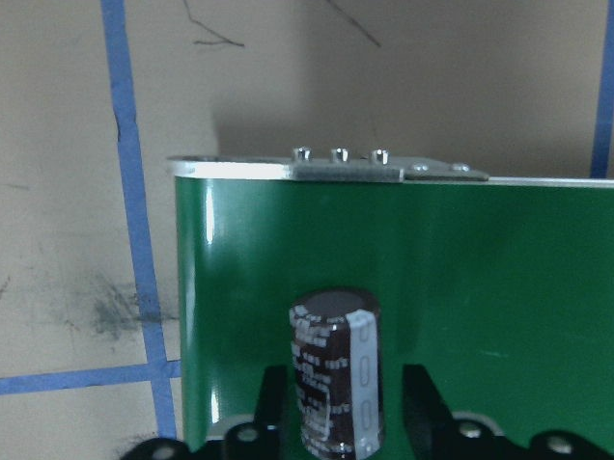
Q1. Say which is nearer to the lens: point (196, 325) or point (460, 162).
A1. Point (196, 325)

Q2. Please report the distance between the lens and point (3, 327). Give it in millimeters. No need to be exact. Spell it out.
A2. Two hundred twenty-nine millimetres

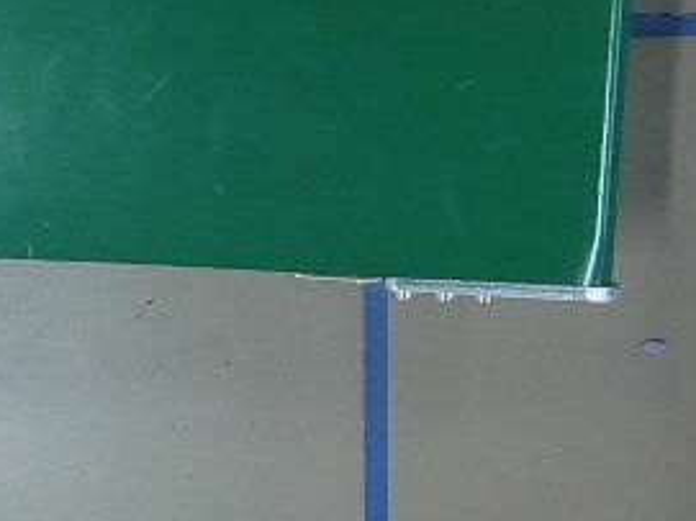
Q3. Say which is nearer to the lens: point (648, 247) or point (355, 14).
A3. Point (355, 14)

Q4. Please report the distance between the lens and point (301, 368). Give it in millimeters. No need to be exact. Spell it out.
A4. Four hundred ninety-two millimetres

